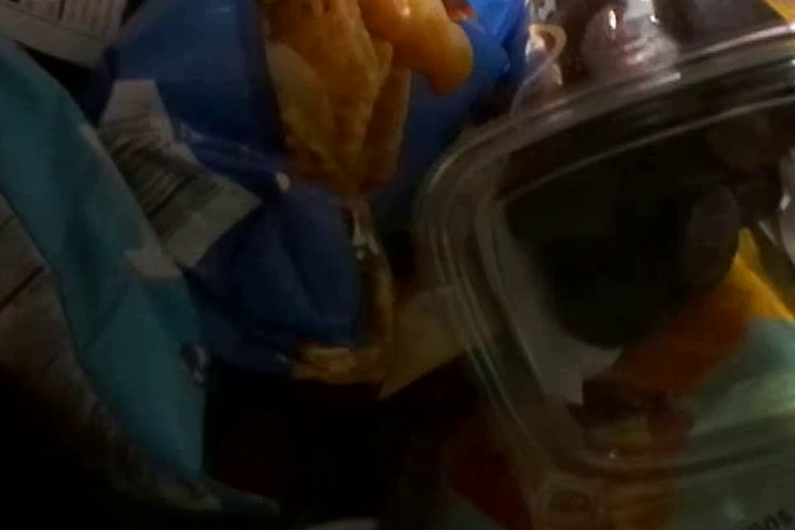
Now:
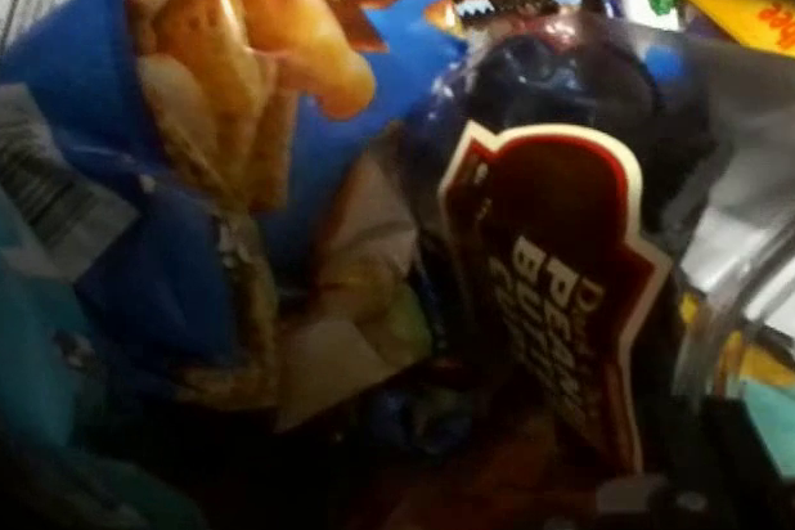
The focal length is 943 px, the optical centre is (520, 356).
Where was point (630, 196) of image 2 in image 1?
moved
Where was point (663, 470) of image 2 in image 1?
on the gripper
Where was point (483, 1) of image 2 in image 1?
out of view
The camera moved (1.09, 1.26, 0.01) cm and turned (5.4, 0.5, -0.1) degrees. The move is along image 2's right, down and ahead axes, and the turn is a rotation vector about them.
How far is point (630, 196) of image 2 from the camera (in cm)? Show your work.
In image 1: it moved, so can't triangulate
Depth by eye ≈ 16.8 cm
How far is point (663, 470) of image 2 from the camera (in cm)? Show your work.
In image 1: it moves with the camera, so can't triangulate
Depth by eye ≈ 14.5 cm
